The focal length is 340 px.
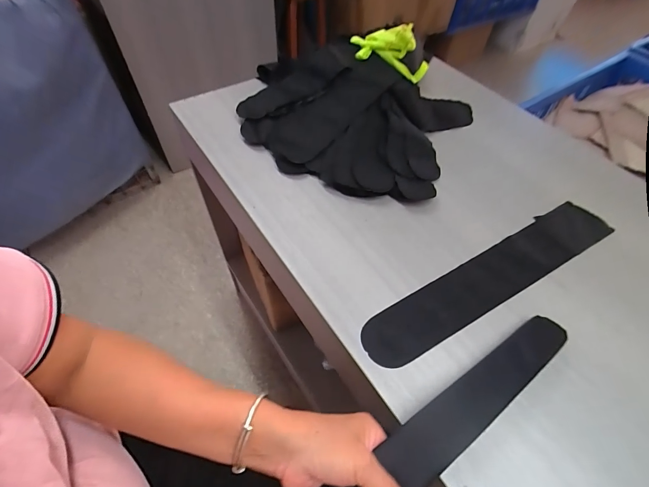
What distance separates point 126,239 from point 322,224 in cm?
111.3

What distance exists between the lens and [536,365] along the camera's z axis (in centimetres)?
36.5

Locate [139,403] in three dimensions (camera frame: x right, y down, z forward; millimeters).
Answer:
(-161, 139, 292)

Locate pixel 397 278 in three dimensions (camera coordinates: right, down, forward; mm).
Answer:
(96, 46, 442)

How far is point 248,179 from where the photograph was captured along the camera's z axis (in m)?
0.54

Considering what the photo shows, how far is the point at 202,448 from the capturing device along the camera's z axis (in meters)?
0.29

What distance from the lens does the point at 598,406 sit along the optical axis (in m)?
0.36

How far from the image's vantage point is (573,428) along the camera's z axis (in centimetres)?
34.4

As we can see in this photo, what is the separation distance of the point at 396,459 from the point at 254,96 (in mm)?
598

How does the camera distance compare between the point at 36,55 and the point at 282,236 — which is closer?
the point at 282,236

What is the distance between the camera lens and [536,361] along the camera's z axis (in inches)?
14.50

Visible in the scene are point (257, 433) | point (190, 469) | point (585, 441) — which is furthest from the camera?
point (190, 469)

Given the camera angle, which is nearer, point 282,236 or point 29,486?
point 29,486

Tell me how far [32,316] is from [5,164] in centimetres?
108.0

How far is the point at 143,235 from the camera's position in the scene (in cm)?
132.2

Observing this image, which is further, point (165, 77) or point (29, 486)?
point (165, 77)

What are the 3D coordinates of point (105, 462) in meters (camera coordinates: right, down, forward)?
(-0.201, 0.201, 0.309)

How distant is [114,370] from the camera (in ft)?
0.97

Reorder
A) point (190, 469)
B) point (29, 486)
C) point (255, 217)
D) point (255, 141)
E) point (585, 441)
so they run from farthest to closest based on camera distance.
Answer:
point (255, 141), point (255, 217), point (190, 469), point (585, 441), point (29, 486)

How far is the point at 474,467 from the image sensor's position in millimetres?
323

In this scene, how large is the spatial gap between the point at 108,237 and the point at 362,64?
3.828ft

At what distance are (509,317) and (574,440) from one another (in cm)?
13.5

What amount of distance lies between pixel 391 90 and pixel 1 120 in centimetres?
108.4
